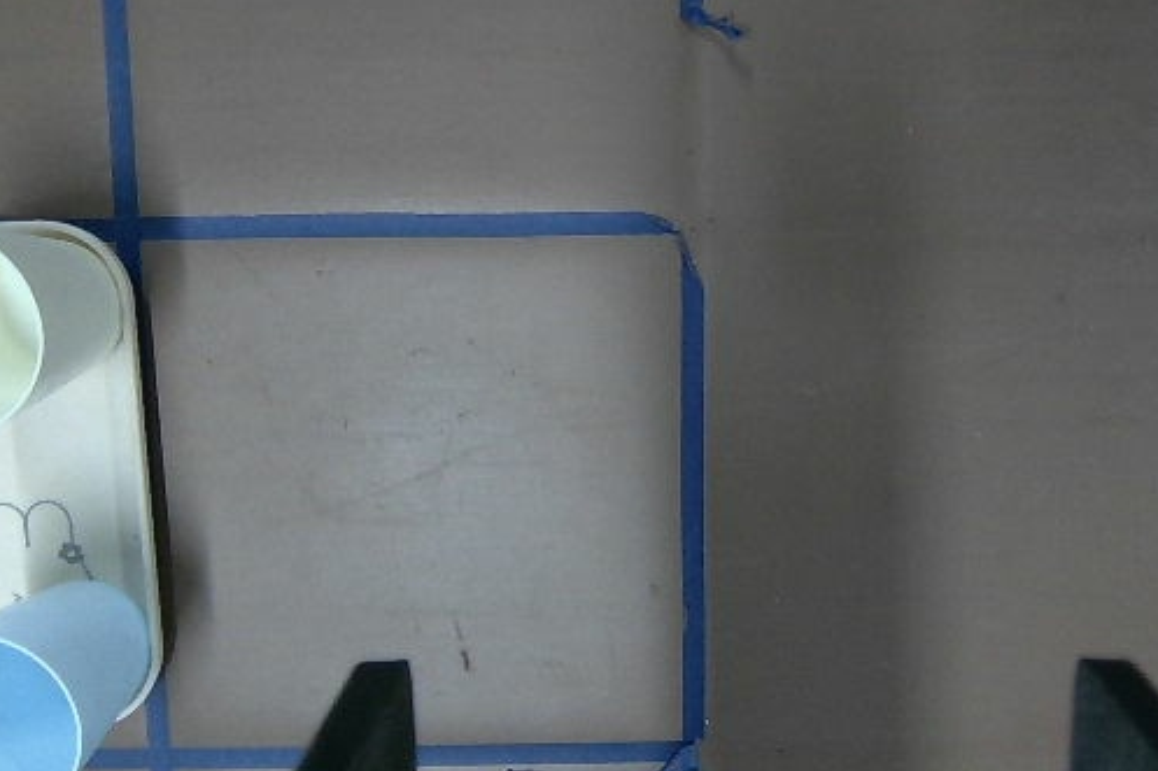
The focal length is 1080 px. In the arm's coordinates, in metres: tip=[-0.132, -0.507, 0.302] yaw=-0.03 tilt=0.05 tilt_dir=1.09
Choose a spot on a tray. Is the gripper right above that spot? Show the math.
Tray: pixel (40, 504)
Going straight down, the gripper lands at: (687, 380)
Error right in the image ~ -0.285 m
Error up in the image ~ -0.049 m
Image right, in the arm's axes = (cos(yaw), sin(yaw)) = (cos(-0.03), sin(-0.03)) = (1.000, -0.030)
Image up, in the arm's axes = (-sin(yaw), cos(yaw)) = (0.030, 1.000)
Move = error right * image right + error up * image up = -0.285 * (1.000, -0.030) + (-0.049) * (0.030, 1.000) = (-0.286, -0.040) m
New position = tip + move = (-0.132, -0.507) + (-0.286, -0.040) = (-0.418, -0.547) m
Length of the move = sqrt((-0.286)**2 + (-0.040)**2) = 0.289 m
Lined up (within 0.02 m)? 0.289 >= 0.02, so no
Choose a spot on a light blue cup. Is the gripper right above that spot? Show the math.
Light blue cup: pixel (24, 690)
Going straight down, the gripper lands at: (687, 380)
Error right in the image ~ -0.287 m
Error up in the image ~ -0.126 m
Image right, in the arm's axes = (cos(yaw), sin(yaw)) = (cos(-0.03), sin(-0.03)) = (1.000, -0.030)
Image up, in the arm's axes = (-sin(yaw), cos(yaw)) = (0.030, 1.000)
Move = error right * image right + error up * image up = -0.287 * (1.000, -0.030) + (-0.126) * (0.030, 1.000) = (-0.291, -0.117) m
New position = tip + move = (-0.132, -0.507) + (-0.291, -0.117) = (-0.423, -0.624) m
Length of the move = sqrt((-0.291)**2 + (-0.117)**2) = 0.314 m
Lined up (within 0.02 m)? 0.314 >= 0.02, so no
